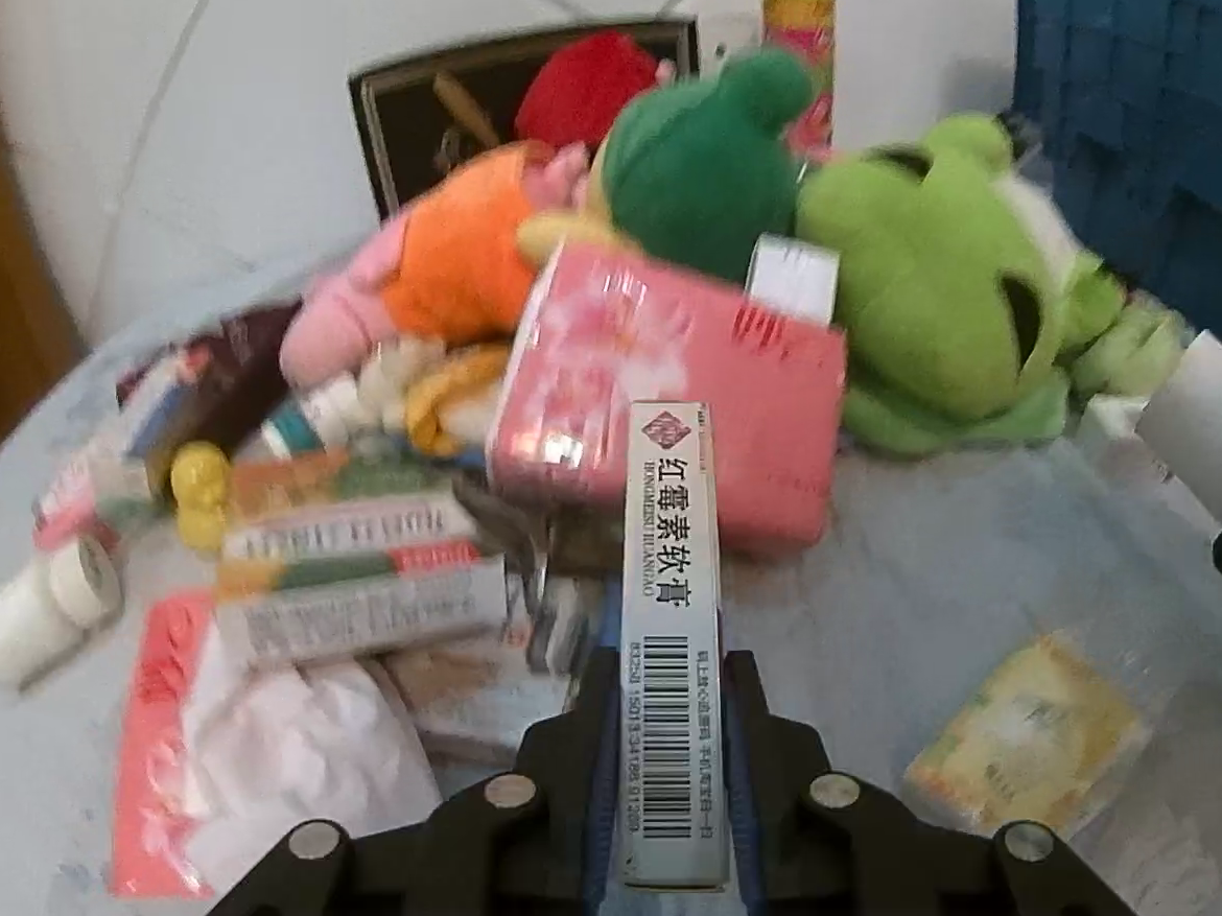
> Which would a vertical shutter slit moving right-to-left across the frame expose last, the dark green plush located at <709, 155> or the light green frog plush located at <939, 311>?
the dark green plush
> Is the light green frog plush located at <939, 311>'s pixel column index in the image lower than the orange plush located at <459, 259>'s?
no
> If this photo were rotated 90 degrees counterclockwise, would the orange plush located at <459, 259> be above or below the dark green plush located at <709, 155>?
below
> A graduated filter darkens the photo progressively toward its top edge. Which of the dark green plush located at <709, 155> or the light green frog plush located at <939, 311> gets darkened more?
the dark green plush
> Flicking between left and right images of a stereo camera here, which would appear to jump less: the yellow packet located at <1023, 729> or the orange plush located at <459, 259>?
the orange plush
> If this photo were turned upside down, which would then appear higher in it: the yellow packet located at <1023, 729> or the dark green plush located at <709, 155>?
the yellow packet
